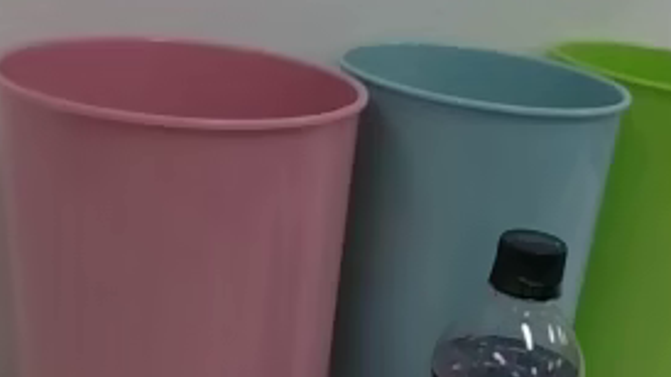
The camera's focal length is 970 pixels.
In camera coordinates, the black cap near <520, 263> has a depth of 40.2 centimeters.
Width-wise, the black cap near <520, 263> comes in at 2.9 centimeters.
